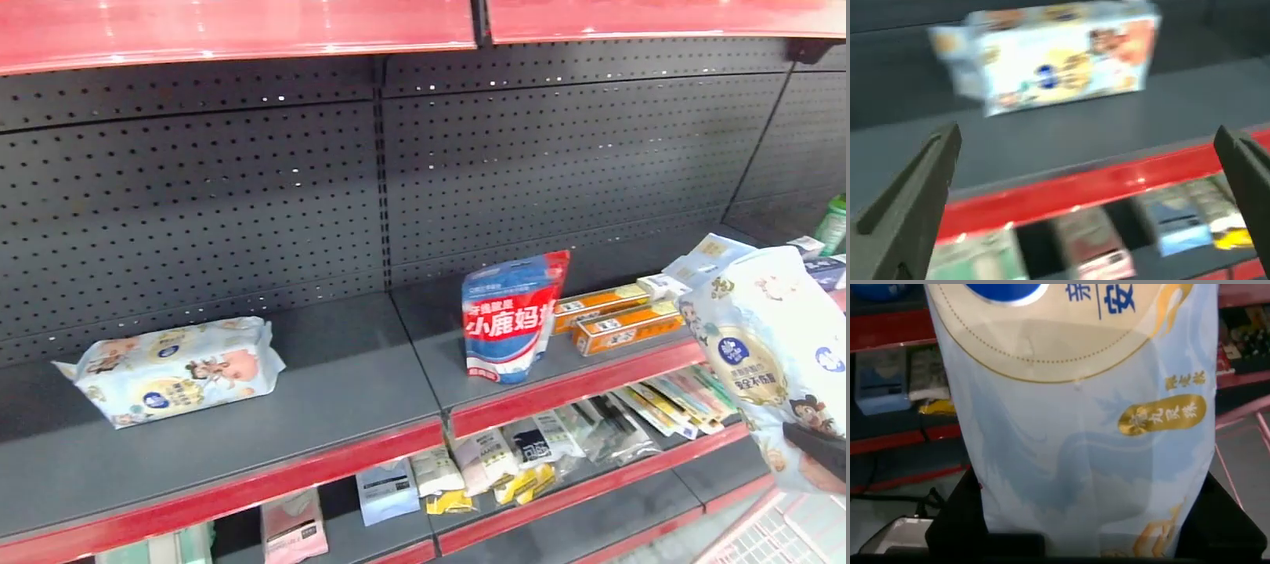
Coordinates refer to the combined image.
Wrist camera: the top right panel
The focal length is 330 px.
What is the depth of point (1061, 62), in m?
0.380
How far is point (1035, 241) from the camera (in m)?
0.746
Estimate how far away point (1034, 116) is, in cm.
41.6
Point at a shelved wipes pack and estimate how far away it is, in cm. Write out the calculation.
Position in the image: (1050, 54)
Edges: (1042, 5), (1058, 103)
Size in pixels = sqrt((1058 - 1042)^2 + (103 - 5)^2) = 99 px
Actual size: about 11.6 cm
Depth = focal length * actual size / size in pixels = 330 * 11.6 / 99 = 38.7 cm
